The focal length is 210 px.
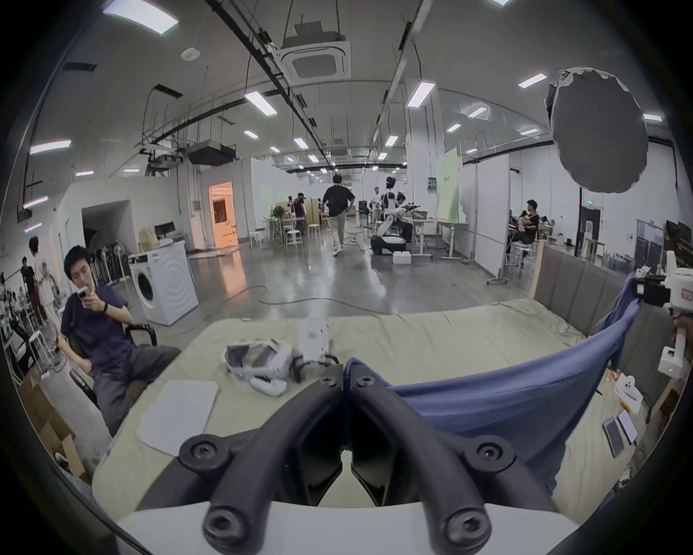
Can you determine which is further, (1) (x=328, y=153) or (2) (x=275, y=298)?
(1) (x=328, y=153)

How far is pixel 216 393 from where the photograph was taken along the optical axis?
520 mm

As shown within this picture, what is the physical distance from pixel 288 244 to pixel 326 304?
3707 mm

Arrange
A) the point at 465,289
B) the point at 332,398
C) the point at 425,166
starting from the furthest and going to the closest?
the point at 425,166
the point at 465,289
the point at 332,398

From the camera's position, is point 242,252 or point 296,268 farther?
point 242,252

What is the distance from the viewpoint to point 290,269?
3.43 meters

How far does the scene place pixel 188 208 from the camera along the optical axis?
5116mm

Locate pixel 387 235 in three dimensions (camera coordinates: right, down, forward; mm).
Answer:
(808, -859, 3969)

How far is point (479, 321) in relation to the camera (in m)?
0.86

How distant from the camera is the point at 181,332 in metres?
1.59

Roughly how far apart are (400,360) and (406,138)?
6.36m

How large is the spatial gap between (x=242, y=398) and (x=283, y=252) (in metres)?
4.47

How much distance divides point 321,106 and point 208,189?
4667mm

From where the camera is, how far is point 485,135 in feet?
16.99

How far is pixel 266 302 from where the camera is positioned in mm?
2282

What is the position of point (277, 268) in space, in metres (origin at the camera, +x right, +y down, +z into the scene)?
(-1.255, -0.171, 3.557)

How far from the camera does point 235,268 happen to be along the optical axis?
3.75 metres

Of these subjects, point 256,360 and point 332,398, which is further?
point 256,360

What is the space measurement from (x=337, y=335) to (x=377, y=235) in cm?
334.1

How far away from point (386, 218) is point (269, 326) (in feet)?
11.39

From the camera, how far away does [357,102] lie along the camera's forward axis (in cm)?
472.0

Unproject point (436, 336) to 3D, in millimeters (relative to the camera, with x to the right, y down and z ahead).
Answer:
(384, 250, 805)

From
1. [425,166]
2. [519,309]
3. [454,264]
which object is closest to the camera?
[519,309]
